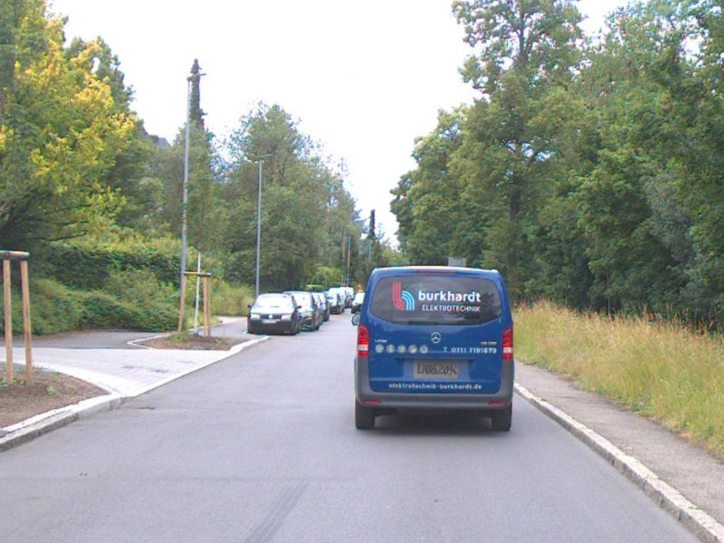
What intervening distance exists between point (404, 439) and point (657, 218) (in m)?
30.9

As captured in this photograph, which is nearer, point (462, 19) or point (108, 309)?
point (108, 309)

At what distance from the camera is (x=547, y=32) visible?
66.7 metres

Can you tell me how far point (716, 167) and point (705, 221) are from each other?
2.51m

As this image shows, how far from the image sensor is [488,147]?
6738 centimetres

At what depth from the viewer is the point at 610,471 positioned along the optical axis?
1294 cm

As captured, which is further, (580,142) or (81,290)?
(580,142)

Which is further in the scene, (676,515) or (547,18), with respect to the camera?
(547,18)

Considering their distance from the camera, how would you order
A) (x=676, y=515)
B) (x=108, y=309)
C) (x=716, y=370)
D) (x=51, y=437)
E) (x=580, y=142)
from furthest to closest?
(x=580, y=142), (x=108, y=309), (x=716, y=370), (x=51, y=437), (x=676, y=515)

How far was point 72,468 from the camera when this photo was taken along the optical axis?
45.5 feet

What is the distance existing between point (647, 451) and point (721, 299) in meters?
28.0

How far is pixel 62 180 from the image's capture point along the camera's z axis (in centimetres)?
3502

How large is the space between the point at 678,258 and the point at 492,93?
23161 millimetres

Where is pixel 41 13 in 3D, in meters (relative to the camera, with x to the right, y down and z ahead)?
(-8.18, -6.30, 35.83)

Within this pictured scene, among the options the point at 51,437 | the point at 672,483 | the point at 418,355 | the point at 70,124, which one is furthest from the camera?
the point at 70,124

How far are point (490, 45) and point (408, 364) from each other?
5290cm

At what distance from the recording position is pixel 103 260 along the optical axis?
4487 cm

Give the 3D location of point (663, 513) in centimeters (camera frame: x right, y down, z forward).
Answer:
(236, 181, 1035)

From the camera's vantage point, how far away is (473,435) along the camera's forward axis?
1661cm

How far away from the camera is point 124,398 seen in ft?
71.1

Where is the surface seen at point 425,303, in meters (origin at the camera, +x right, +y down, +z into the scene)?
(0.70, 0.33, 14.82)

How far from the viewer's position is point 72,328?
1544 inches

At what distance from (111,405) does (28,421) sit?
11.6 ft
